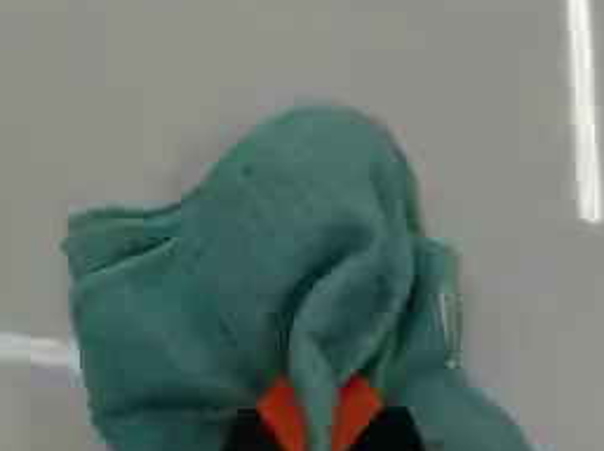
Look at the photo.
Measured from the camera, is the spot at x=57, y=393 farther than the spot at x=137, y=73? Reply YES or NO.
NO
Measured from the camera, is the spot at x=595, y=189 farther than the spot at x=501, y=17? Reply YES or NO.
NO
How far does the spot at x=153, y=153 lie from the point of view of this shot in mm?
262 mm
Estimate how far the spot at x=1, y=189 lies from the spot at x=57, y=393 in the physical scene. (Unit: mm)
98 mm
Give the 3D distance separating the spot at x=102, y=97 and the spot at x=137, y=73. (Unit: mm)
21 mm
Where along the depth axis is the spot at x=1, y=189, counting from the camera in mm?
253 mm
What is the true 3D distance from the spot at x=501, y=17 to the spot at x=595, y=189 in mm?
107 mm
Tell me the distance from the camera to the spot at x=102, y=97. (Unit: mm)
276 mm
